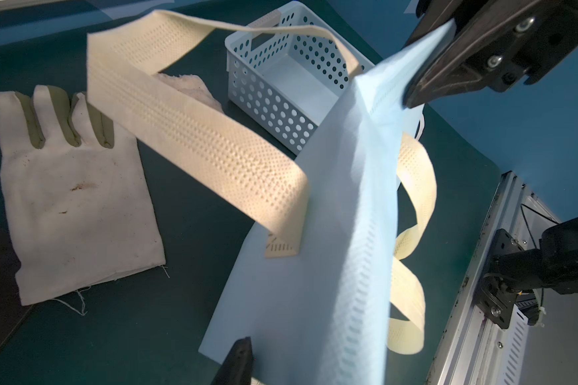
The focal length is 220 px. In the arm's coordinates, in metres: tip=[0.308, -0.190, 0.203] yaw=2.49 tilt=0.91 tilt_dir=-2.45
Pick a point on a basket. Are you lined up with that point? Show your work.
Basket: at (289, 82)
Spot straight below the gripper: (237, 328)
Gap right in the picture ≈ 0.063 m
Gap up in the picture ≈ 0.401 m
Picture right, in the arm's axes = (cos(yaw), sin(yaw)) = (cos(2.49), sin(2.49)) = (-0.795, 0.606)
Picture up, in the arm's axes = (-sin(yaw), cos(yaw)) = (-0.606, -0.795)
Move = gap right × picture right + gap up × picture up = 0.063 × (-0.795, 0.606) + 0.401 × (-0.606, -0.795) = (-0.293, -0.281) m
Target = tip + move = (0.308, -0.190) + (-0.293, -0.281) = (0.015, -0.471) m
Length of the move = √((-0.293)² + (-0.281)²) = 0.406 m
Lined up (within 0.02 m)? 0.406 ≥ 0.02, so no
